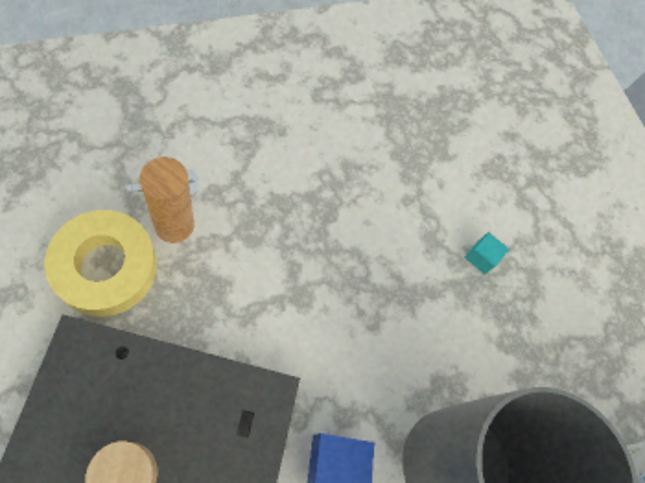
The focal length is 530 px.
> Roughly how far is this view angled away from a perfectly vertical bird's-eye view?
24 deg
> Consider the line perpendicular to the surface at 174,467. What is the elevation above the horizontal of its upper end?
90 deg
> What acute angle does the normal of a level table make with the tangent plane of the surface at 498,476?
88 deg
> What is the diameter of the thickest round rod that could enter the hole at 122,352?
8 millimetres
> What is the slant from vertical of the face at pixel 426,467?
1 deg
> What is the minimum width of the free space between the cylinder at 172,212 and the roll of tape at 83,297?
7 millimetres
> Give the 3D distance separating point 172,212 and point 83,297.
77 millimetres
